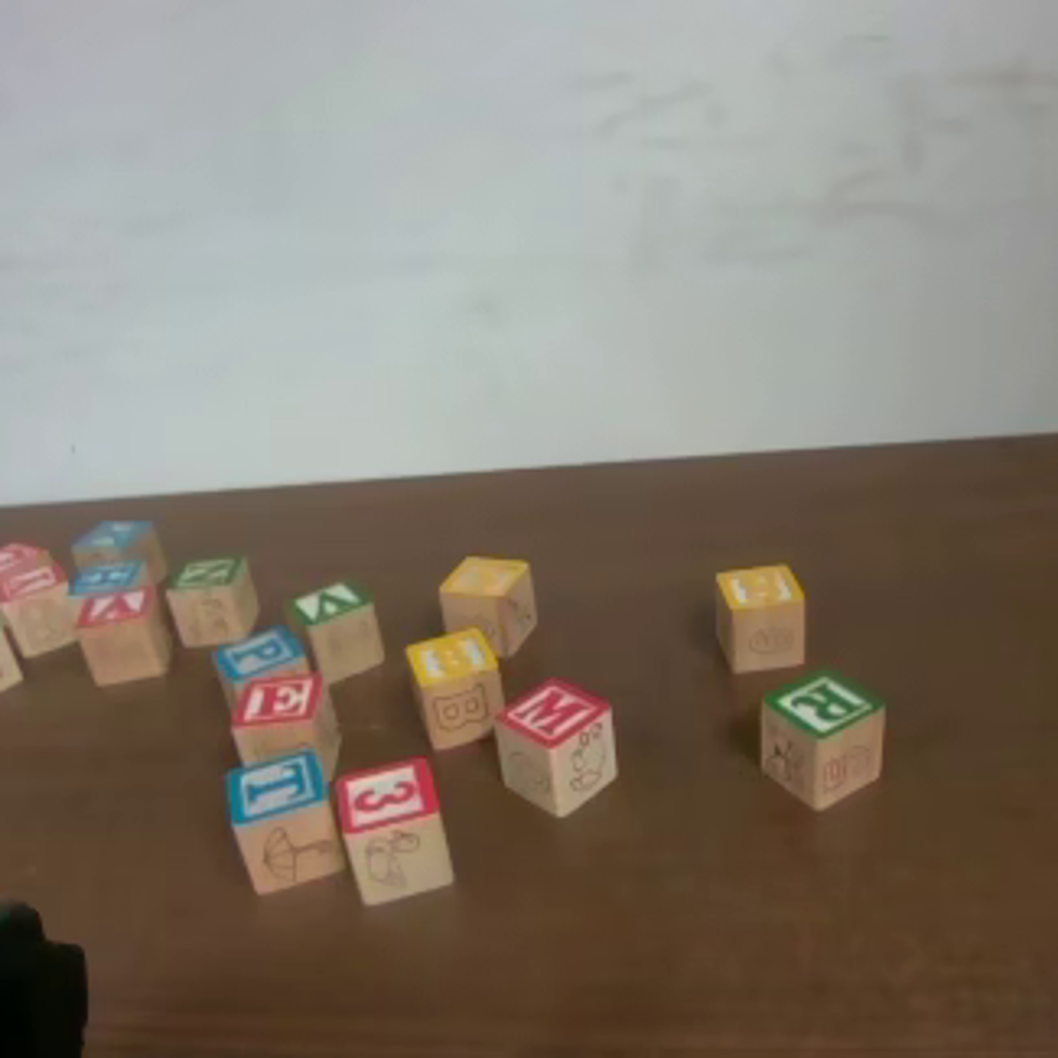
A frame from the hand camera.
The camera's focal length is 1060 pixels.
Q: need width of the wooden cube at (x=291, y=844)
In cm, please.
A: 3.0 cm
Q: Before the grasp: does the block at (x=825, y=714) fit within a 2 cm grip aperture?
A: no
